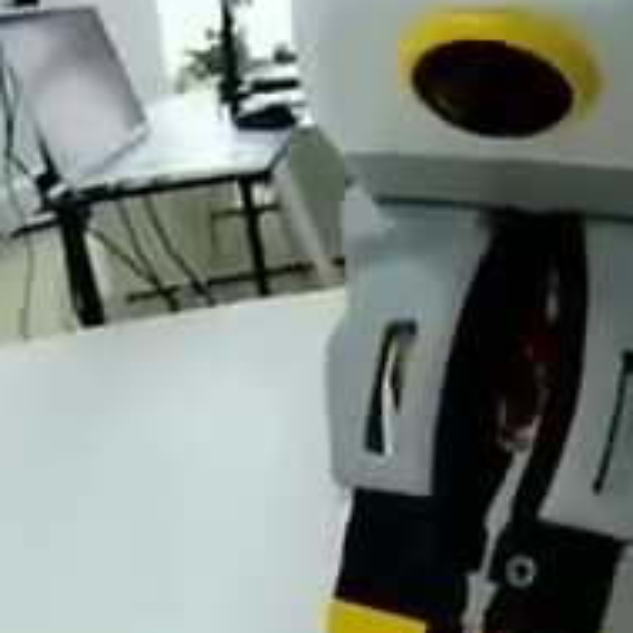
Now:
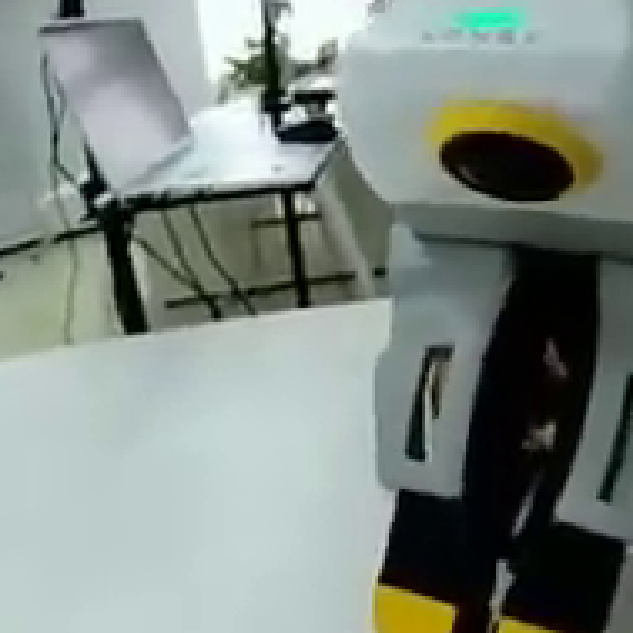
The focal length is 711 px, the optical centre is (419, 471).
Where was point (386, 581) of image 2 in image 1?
[343, 593]
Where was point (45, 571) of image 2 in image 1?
[4, 572]
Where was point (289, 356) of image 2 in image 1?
[248, 347]
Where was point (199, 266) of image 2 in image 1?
[156, 258]
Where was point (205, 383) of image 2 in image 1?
[163, 376]
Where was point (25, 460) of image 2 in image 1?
out of view
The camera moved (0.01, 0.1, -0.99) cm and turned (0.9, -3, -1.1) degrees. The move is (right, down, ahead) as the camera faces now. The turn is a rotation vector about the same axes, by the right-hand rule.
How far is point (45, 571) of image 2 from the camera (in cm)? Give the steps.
Same point in image 1: (4, 572)
Lens distortion: too large to triangulate
Estimated depth ~ 44.4 cm
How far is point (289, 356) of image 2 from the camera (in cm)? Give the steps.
Same point in image 1: (248, 347)
Lens distortion: small
With the camera's turn undone = (248, 347) rotated by (-0.9, 3, 1.1) degrees = (290, 357)
Disparity in x = 290 - 289 = 1 px, too small to triangulate
Estimated depth ~ 67.0 cm
